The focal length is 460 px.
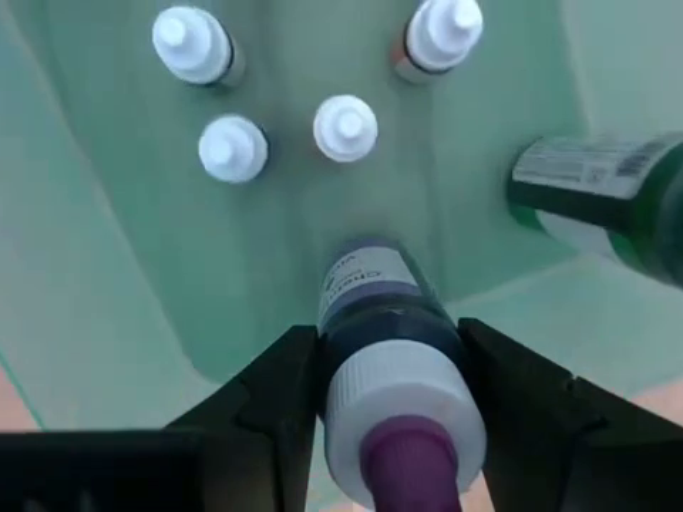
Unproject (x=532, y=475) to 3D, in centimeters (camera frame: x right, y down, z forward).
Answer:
(2.9, 3.3, 6.8)

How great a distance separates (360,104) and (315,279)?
6.9cm

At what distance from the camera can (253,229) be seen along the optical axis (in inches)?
6.62

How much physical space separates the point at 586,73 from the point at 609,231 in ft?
0.289

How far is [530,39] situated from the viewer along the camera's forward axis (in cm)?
16.1

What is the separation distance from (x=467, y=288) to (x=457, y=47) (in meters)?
0.091

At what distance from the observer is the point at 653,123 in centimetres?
17.3

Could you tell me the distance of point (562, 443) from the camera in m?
0.060

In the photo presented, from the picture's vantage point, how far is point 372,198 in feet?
0.556

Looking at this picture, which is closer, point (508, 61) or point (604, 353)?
point (508, 61)

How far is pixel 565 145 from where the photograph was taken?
0.142m

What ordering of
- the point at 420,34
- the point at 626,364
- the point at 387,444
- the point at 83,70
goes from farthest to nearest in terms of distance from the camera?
1. the point at 626,364
2. the point at 83,70
3. the point at 420,34
4. the point at 387,444

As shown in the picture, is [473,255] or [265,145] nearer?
[265,145]

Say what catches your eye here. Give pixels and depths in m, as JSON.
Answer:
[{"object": "purple-tipped bottle", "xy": [393, 361], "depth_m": 0.074}, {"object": "green tray", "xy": [73, 214], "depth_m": 0.161}]

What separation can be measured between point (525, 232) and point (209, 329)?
12.7cm

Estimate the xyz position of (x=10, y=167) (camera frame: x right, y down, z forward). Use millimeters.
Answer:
(-112, -30, 155)

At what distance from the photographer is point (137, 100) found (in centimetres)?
15.4

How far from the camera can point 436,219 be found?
17.4cm
